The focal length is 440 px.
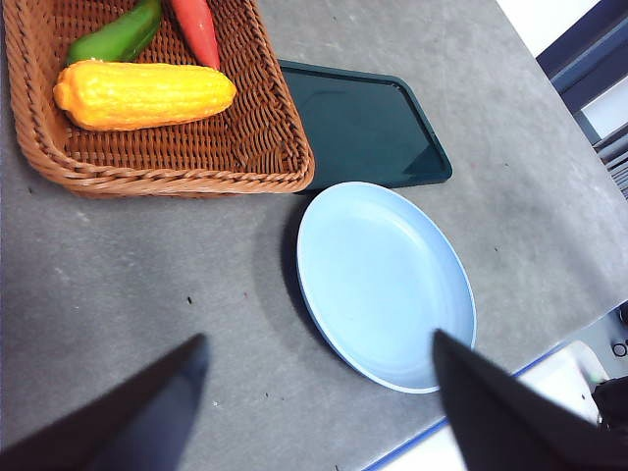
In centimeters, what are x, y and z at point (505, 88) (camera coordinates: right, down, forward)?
(34.0, -27.2, 82.6)

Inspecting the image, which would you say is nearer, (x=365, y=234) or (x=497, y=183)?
(x=365, y=234)

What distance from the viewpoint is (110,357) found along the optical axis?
0.272m

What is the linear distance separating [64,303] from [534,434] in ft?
0.907

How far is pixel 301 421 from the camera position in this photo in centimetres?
31.8

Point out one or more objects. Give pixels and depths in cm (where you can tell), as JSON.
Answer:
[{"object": "basket", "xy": [176, 166]}, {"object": "corn", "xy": [144, 94], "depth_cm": 30.8}, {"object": "carrot", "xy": [196, 28], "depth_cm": 39.3}]

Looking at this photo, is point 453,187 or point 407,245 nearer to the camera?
point 407,245

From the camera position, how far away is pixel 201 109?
34.5 cm

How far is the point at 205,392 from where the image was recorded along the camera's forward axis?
0.959 ft

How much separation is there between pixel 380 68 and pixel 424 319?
366mm

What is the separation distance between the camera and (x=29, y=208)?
287mm

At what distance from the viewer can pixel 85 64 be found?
0.287m

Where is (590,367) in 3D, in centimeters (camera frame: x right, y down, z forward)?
(32.7, 16.0, 54.4)

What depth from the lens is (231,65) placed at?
1.342ft

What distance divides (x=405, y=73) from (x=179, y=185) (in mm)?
474

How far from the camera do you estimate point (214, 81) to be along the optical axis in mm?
348

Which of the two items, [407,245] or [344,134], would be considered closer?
[407,245]

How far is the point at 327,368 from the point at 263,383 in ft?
0.185
